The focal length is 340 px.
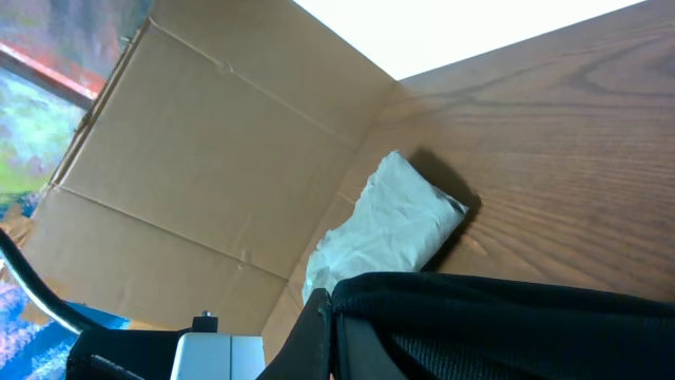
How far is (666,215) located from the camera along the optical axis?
0.930 ft

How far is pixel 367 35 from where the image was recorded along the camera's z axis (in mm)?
778

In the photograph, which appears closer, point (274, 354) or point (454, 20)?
point (454, 20)

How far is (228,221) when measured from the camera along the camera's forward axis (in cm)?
79.7

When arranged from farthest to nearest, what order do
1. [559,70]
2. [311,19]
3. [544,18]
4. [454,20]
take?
[311,19] > [454,20] > [544,18] > [559,70]

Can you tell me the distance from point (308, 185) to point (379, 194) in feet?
1.098

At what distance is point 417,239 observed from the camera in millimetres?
449

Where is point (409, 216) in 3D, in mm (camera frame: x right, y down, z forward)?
(105, 39, 476)

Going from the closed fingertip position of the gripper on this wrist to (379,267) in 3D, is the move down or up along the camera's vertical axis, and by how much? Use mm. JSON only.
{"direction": "down", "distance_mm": 72}

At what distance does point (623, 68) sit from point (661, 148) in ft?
0.401

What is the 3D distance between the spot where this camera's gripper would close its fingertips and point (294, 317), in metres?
0.698

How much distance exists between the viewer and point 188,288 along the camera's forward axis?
78.8 centimetres

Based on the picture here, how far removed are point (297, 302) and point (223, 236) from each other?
9.05 inches

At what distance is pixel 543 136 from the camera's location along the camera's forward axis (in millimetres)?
425

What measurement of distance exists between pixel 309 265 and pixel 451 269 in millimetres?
256

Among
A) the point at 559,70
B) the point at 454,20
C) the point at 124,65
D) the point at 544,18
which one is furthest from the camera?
the point at 124,65

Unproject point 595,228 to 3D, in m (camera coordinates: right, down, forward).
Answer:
(0.249, 0.038, 0.324)

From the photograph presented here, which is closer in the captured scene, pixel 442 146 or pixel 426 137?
pixel 442 146

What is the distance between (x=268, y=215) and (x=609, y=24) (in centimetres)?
70.1

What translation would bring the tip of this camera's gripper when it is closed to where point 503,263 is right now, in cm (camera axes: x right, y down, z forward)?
(19.3, 5.0, 29.3)

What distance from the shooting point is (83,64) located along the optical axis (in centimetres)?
71.7

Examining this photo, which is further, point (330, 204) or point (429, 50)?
point (330, 204)

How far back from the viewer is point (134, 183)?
2.367ft

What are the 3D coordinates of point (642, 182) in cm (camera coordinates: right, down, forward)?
(28.2, -0.6, 31.0)

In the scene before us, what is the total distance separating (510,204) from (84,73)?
2.783ft

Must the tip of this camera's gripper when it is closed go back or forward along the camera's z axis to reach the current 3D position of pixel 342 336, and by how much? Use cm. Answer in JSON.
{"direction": "back", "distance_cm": 2.7}

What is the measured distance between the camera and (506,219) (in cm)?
41.2
